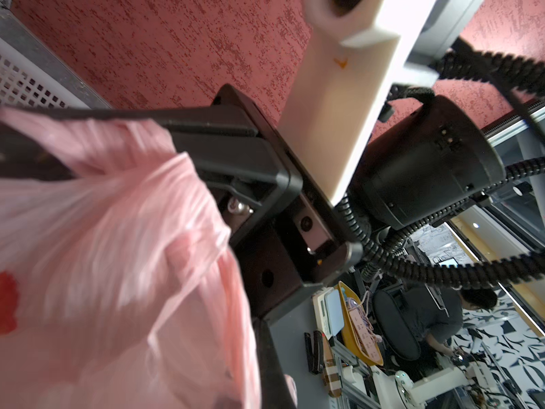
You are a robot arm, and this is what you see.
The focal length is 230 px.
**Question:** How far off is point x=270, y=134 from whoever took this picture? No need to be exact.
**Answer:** 10 cm.

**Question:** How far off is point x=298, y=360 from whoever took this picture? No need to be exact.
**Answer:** 64 cm.

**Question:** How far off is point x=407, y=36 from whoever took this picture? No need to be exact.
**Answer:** 7 cm.

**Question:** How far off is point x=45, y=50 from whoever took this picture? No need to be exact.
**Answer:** 49 cm.

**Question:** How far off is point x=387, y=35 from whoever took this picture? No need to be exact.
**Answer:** 7 cm.

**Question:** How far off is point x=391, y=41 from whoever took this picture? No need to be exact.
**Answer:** 7 cm.

